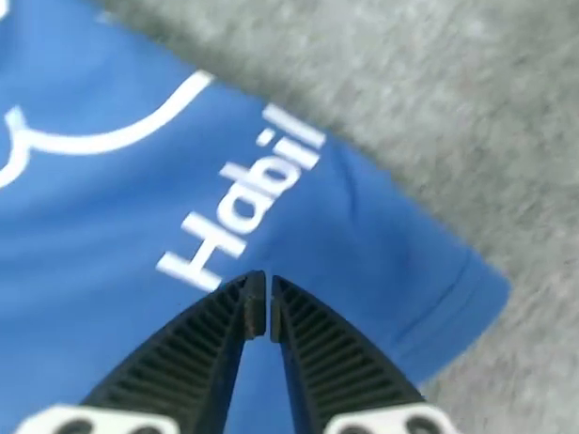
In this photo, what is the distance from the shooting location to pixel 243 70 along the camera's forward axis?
0.119 m

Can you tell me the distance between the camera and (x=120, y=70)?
110 mm

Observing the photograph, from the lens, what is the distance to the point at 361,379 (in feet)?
0.288

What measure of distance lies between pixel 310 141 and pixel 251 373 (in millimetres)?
80

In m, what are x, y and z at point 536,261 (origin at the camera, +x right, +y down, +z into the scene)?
(0.085, 0.015, 0.146)

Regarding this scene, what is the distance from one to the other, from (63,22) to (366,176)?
8.9 cm

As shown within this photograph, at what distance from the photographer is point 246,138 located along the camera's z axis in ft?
0.388

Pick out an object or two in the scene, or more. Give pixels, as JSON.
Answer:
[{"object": "blue shirt", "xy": [97, 234]}]

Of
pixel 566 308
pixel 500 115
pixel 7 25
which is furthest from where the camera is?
pixel 566 308

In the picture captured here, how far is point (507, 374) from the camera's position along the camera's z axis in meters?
0.162

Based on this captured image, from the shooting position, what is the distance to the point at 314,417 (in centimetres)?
8.0

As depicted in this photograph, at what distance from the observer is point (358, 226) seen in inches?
5.04

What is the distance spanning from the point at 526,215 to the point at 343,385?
9.3cm

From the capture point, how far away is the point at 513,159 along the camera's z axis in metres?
0.133

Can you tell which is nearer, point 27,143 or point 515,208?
point 27,143

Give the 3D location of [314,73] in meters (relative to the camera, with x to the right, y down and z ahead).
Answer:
(0.007, -0.041, 0.121)

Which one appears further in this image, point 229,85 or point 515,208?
point 515,208
